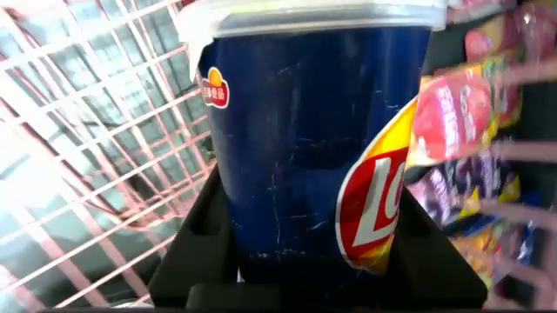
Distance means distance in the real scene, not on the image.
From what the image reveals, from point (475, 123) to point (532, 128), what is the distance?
7.03 inches

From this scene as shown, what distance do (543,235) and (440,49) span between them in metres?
0.407

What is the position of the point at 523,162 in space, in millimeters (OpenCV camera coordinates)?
(389, 2, 450)

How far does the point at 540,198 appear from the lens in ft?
1.533

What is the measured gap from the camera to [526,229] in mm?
482

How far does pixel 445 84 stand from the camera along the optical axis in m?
0.318

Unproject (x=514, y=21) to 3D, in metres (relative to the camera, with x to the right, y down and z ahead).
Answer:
(0.314, -0.188, 0.377)

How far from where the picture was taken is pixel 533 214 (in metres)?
0.472

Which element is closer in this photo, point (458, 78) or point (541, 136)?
point (458, 78)

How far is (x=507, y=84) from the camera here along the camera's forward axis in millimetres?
394

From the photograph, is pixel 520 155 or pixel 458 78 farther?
pixel 520 155

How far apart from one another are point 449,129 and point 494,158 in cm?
15.8

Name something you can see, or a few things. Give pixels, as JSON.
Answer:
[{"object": "can", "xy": [314, 149]}]

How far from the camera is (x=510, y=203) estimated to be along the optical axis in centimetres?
45.4

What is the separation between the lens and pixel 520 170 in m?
0.453

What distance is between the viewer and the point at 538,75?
39.5 centimetres

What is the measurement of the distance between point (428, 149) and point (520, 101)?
0.208 meters
